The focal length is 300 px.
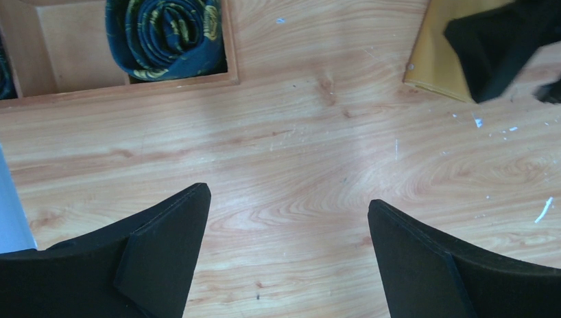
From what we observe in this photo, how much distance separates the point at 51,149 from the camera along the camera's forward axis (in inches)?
11.35

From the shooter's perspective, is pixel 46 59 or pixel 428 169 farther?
pixel 428 169

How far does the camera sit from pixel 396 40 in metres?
0.291

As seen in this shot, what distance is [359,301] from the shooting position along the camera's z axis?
0.337 m

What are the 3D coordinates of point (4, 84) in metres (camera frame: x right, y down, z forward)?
(-0.214, -0.057, 0.231)

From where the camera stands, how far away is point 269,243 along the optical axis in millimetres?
318

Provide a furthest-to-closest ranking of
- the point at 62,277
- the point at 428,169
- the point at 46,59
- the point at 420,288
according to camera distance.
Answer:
the point at 428,169
the point at 46,59
the point at 420,288
the point at 62,277

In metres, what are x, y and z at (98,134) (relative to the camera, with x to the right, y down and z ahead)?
(-0.177, -0.024, 0.289)

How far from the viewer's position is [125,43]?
8.96 inches

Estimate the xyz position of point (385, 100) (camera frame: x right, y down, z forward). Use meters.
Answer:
(0.107, -0.059, 0.300)

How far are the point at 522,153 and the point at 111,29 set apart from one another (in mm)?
414

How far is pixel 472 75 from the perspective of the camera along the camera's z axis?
216mm

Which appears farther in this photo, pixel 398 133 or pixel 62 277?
pixel 398 133

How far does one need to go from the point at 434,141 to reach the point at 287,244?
191mm

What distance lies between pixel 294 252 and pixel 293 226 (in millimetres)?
30

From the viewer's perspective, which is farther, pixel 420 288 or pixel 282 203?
pixel 282 203

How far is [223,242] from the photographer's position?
12.39 inches

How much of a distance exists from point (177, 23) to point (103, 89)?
80mm

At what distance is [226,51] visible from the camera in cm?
23.7

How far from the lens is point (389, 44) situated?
0.291 meters

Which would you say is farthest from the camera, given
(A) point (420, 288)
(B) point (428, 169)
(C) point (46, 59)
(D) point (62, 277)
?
(B) point (428, 169)

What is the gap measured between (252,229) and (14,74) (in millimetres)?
239

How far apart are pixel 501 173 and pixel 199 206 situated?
336 mm
